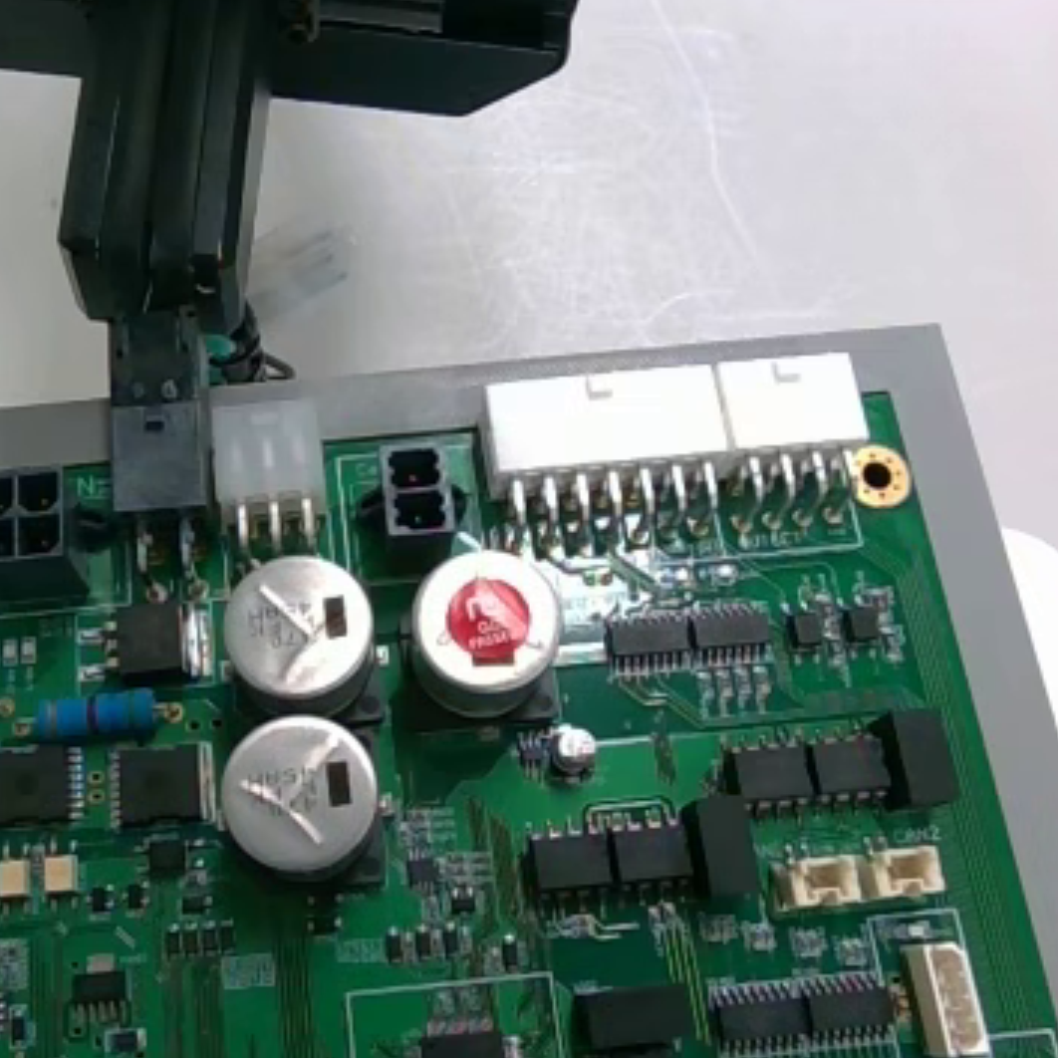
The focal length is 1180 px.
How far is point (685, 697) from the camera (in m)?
0.151
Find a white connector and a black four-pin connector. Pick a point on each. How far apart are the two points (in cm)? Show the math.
White connector: pixel (267, 455), depth ≈ 15.3 cm
Black four-pin connector: pixel (34, 527), depth ≈ 14.6 cm
Offset across the image ≈ 3.0 cm
Depth offset = 15.3 - 14.6 = 0.7 cm
Total distance = √(offset across the image² + depth offset²) = √(3.0² + 0.7²) = 3.1 cm
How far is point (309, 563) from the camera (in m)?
0.140
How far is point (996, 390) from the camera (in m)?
0.340
